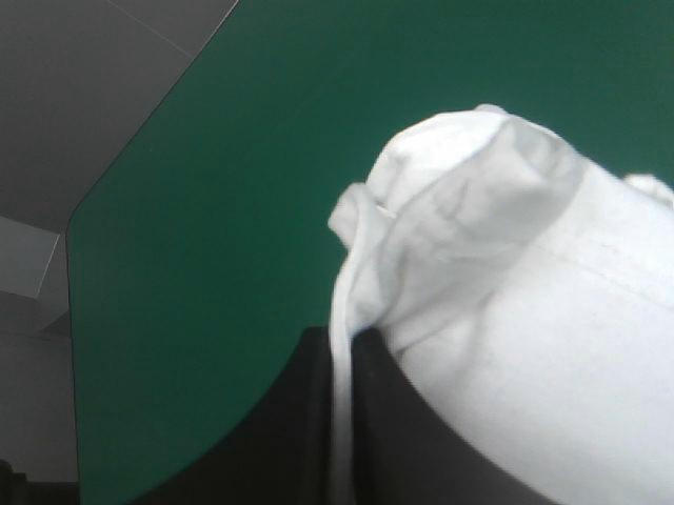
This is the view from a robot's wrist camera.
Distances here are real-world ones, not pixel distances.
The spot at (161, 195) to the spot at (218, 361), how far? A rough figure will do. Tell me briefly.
About 19 centimetres apart.

